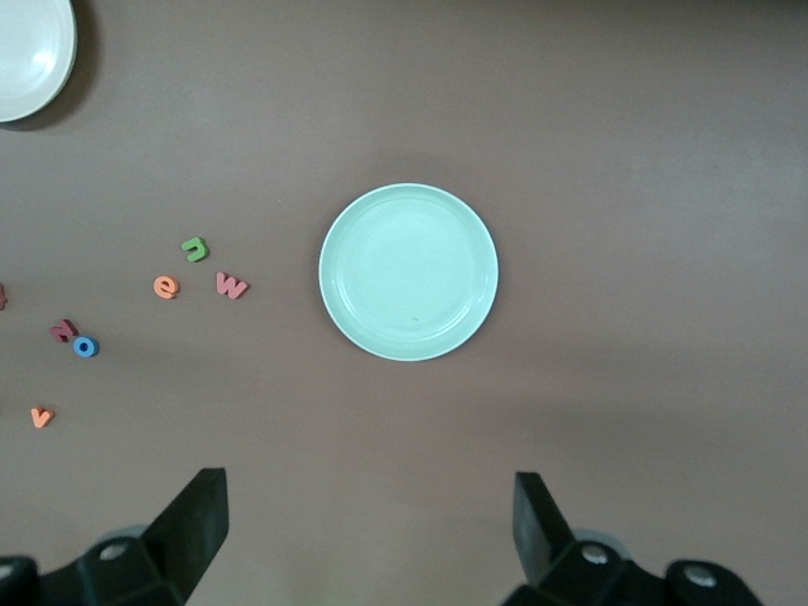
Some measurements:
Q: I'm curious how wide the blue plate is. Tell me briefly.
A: 198 millimetres wide.
